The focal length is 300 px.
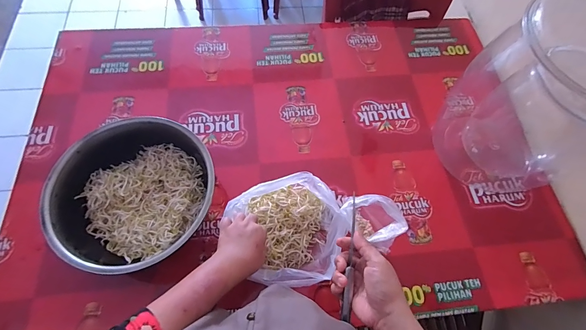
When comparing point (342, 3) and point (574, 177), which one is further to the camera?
point (342, 3)

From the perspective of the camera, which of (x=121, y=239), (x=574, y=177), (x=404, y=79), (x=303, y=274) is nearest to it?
(x=303, y=274)

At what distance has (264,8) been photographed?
187.2 cm

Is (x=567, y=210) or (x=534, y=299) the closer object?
(x=534, y=299)

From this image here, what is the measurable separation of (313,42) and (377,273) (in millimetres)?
698

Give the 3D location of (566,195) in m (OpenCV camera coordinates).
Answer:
(0.616, 0.070, 0.674)

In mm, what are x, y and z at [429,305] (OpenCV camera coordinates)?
(266, 274, 582)

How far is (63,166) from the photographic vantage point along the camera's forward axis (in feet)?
1.83

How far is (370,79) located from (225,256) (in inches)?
24.02

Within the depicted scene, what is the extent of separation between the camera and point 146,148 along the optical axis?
0.66 meters

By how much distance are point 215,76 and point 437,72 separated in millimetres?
614

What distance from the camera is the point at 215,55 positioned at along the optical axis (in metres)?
0.82

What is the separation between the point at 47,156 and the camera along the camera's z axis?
68.5 centimetres

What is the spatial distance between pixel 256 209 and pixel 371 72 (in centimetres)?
50.3

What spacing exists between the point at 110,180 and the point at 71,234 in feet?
0.40

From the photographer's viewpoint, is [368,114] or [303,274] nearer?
[303,274]

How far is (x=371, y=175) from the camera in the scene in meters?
0.70

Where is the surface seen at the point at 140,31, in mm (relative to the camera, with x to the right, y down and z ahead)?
(-436, -380, 855)

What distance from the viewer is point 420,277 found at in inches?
23.86

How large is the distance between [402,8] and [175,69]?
0.72 metres

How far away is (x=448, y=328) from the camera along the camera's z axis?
2.787 ft

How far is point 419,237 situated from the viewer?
0.64 m

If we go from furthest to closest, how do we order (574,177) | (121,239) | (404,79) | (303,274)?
(404,79), (574,177), (121,239), (303,274)
